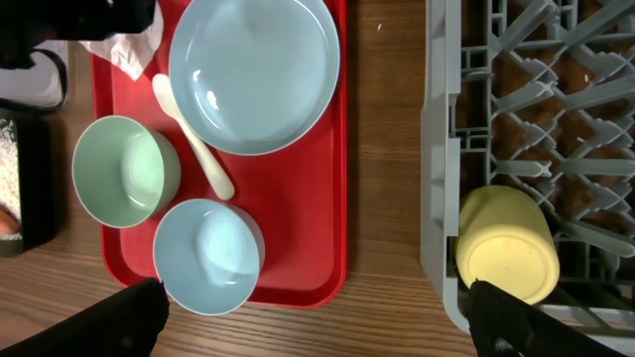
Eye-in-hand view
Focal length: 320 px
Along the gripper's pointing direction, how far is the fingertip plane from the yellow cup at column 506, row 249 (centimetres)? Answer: 9.3 cm
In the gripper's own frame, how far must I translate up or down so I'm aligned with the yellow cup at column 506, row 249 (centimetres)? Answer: 5.3 cm down
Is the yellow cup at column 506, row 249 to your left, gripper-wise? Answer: no
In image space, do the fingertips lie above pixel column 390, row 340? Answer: yes
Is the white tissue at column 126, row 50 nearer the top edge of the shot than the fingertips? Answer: yes
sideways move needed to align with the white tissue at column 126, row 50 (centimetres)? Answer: 21.1 cm to the left
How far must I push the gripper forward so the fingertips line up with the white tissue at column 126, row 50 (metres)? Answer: 0.308 m
